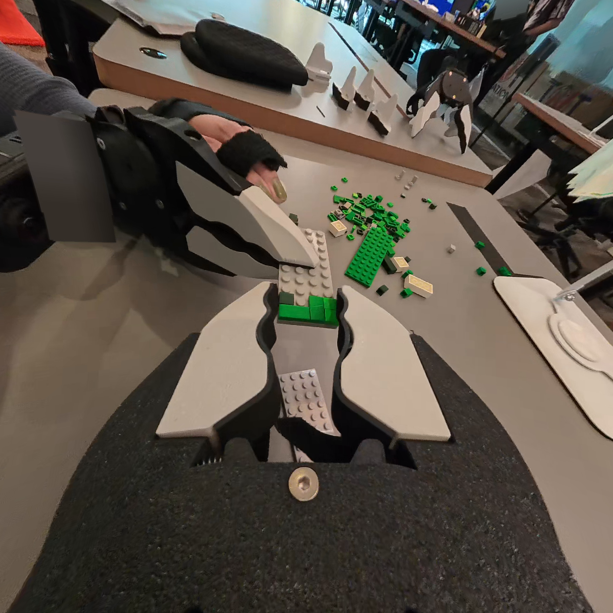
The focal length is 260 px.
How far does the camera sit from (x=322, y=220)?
0.337 meters

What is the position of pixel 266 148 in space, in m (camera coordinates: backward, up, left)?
(-0.153, 0.094, 0.024)

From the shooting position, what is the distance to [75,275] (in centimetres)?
19.8

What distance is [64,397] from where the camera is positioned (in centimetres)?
15.6

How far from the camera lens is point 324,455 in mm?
179

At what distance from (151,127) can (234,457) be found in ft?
0.517

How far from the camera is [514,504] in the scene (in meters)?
0.050

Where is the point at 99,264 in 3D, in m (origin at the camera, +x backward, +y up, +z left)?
(-0.209, 0.034, 0.168)

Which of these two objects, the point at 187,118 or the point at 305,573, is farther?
the point at 187,118

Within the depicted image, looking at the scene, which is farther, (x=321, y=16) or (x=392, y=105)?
(x=321, y=16)

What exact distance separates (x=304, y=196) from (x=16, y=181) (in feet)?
0.941

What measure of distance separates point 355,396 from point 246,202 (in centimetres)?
11.2

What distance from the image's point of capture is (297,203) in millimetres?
341

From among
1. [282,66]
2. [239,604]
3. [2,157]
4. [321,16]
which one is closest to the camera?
[239,604]

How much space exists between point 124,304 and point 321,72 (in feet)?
2.071

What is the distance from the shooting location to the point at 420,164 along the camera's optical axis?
525 millimetres

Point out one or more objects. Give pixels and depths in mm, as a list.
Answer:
- grey plate [306, 278]: 150 mm
- bench [132, 331]: 188 mm

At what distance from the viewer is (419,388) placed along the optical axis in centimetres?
7.3
